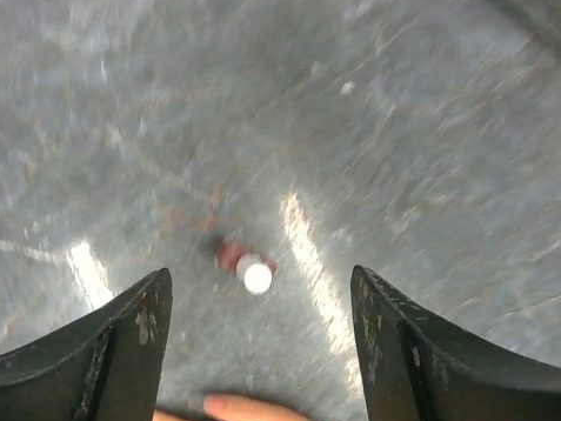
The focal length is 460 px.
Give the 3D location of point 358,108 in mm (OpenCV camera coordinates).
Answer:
(55, -72, 332)

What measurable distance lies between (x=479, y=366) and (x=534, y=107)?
1.159 feet

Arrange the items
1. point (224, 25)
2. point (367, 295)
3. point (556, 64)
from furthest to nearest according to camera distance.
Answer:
point (556, 64) > point (224, 25) > point (367, 295)

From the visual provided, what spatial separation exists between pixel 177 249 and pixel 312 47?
0.167 m

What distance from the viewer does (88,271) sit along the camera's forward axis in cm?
29.5

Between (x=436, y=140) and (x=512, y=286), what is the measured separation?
0.440ft

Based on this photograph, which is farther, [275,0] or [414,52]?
[414,52]

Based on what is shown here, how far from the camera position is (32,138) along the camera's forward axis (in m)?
0.283

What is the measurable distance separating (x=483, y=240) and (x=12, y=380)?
0.359m

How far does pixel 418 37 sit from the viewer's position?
1.116 feet

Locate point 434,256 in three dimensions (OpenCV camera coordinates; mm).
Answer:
(117, 35, 353)

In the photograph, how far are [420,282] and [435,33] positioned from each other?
0.185 meters

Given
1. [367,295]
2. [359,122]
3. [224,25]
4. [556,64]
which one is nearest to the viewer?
[367,295]

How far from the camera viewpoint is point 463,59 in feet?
1.147

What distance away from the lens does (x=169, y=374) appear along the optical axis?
0.310m

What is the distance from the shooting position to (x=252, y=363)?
324 mm

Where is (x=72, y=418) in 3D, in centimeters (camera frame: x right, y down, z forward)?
(-3.5, 3.5, 7.4)

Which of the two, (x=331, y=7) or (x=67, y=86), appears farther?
(x=331, y=7)

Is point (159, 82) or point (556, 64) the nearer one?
point (159, 82)

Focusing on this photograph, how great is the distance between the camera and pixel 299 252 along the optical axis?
328 mm

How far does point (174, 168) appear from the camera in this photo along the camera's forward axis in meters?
0.304

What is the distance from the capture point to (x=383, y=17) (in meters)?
0.333

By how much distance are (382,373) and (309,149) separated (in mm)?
231
